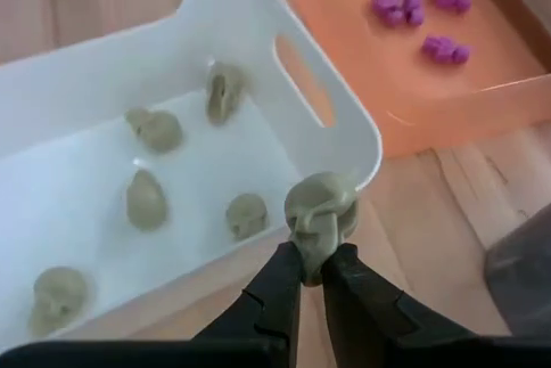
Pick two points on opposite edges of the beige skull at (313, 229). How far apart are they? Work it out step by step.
Real span ≈ 2.1 cm
Edges: (290, 233), (356, 222)
Span in the image = √((356 − 290)² + (233 − 222)²) = 67 px
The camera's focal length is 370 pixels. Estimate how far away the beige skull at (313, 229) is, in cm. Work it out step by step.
Distance from the camera = focal length × real span / span in the image = 370 × 2.1 / 67 = 11.6 cm
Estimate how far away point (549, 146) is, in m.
0.256
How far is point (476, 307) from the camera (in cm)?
20.4
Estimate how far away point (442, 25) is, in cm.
29.6
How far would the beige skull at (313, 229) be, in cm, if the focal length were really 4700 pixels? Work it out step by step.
Distance from the camera = focal length × real span / span in the image = 4700 × 2.1 / 67 = 147.3 cm
